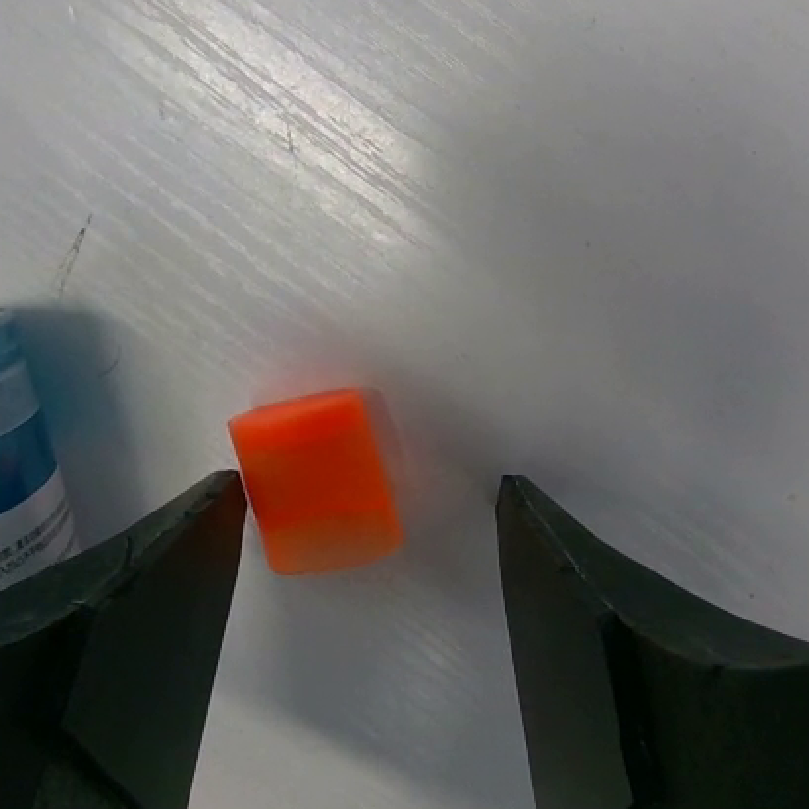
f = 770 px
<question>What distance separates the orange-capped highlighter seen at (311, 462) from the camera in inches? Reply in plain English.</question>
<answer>Relative to the camera, the orange-capped highlighter seen at (311, 462) sits at a depth of 5.5 inches.</answer>
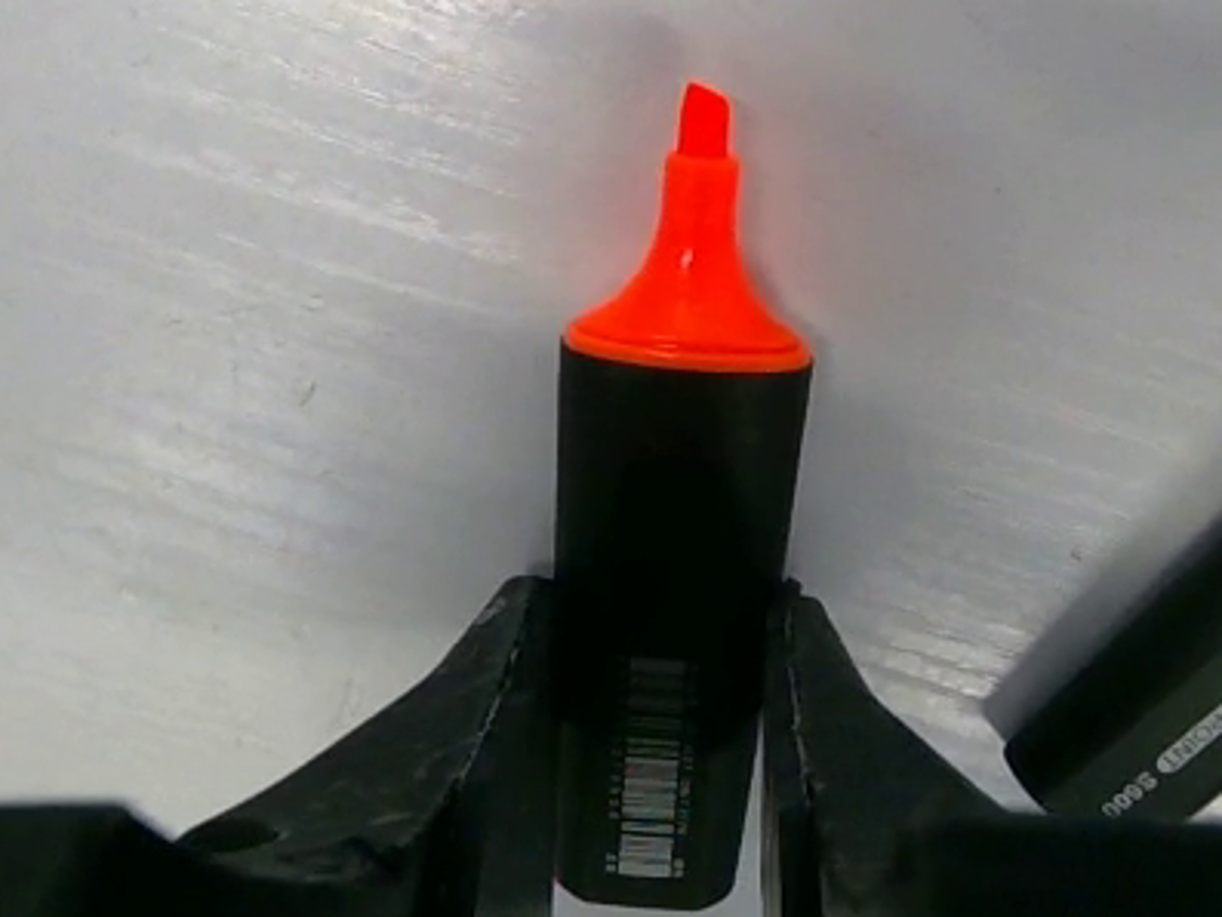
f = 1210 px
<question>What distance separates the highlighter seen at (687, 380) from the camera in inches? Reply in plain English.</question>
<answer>Relative to the camera, the highlighter seen at (687, 380) sits at a depth of 4.9 inches.</answer>
